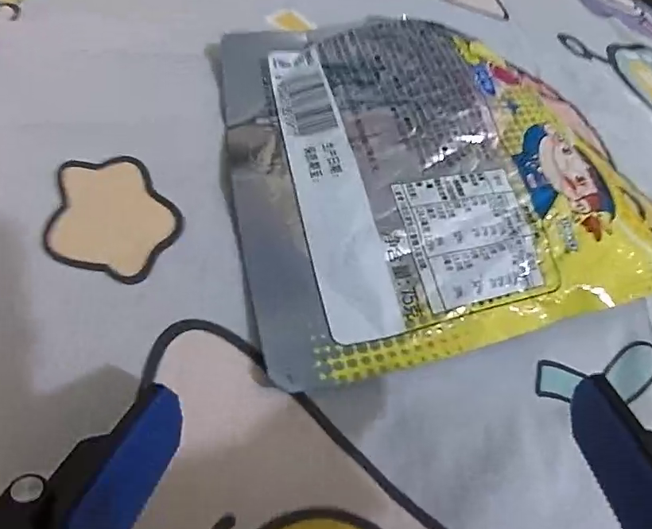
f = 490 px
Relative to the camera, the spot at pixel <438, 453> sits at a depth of 14.2 cm.
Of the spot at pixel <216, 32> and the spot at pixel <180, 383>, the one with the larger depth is the spot at pixel <216, 32>.
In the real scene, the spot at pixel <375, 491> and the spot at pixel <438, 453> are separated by 2.4 cm, point to point.
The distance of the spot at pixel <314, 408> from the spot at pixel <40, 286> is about 9.8 cm.
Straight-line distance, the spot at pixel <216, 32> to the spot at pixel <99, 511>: 23.0 cm.
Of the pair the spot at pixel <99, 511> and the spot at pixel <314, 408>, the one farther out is the spot at pixel <314, 408>.
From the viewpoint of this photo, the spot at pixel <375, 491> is 13.2 cm away.
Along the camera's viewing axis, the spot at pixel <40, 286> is 14.2 cm out.
